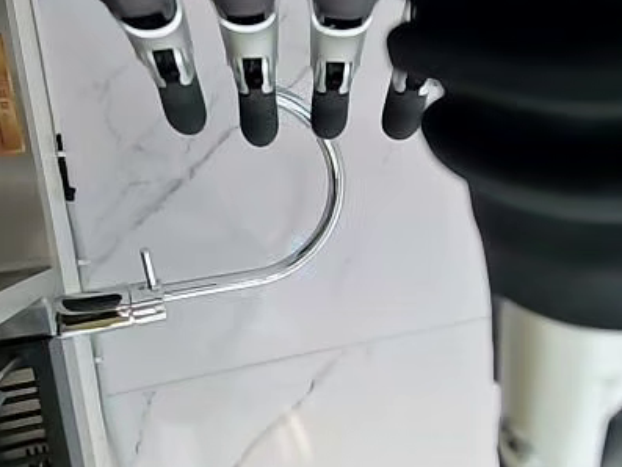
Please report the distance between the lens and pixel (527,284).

About 2.5 in.

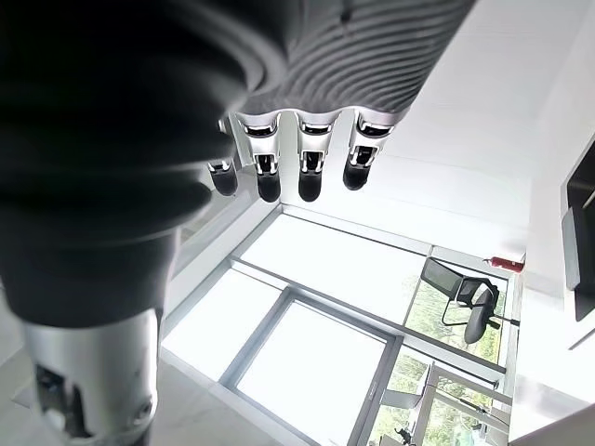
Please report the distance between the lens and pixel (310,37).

About 2.5 in.

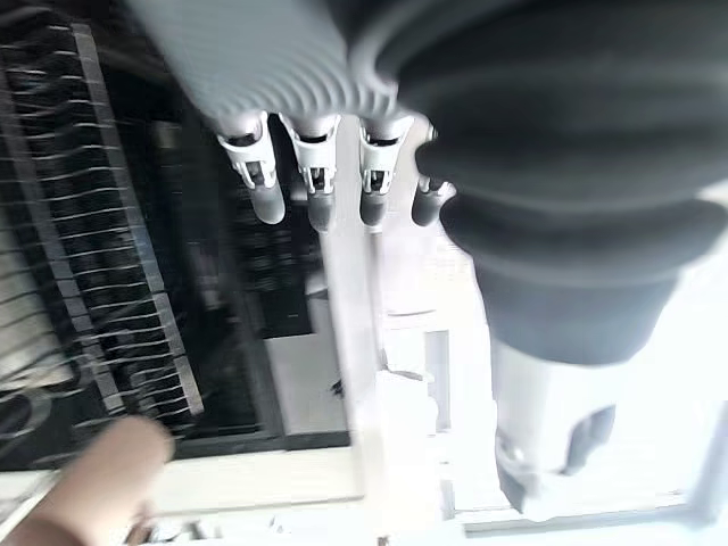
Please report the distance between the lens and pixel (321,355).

About 16.6 in.

